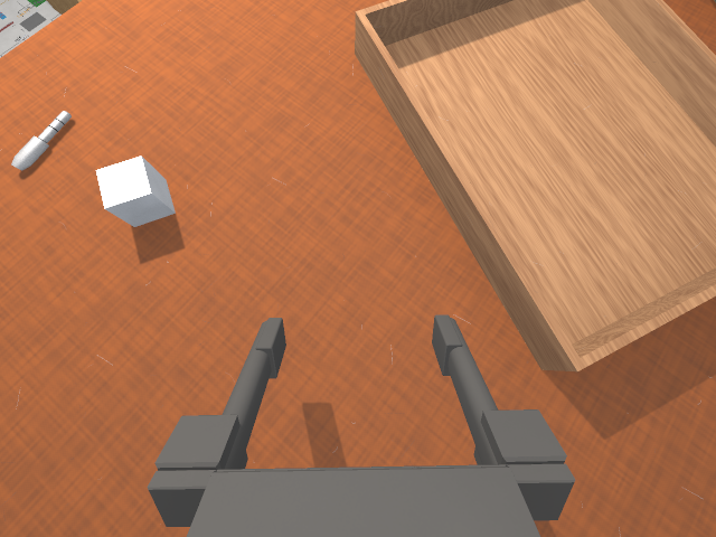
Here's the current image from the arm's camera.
[request] What distance is the plug @ [39, 143] from the camera at in m?
[reply] 0.253 m
[request] Estimate the camera's range to the block @ [134, 191]. (Unit: m)
[reply] 0.219 m
[request] what is distance of the tray @ [562, 156] to the camera
(Unit: m)
[reply] 0.265 m
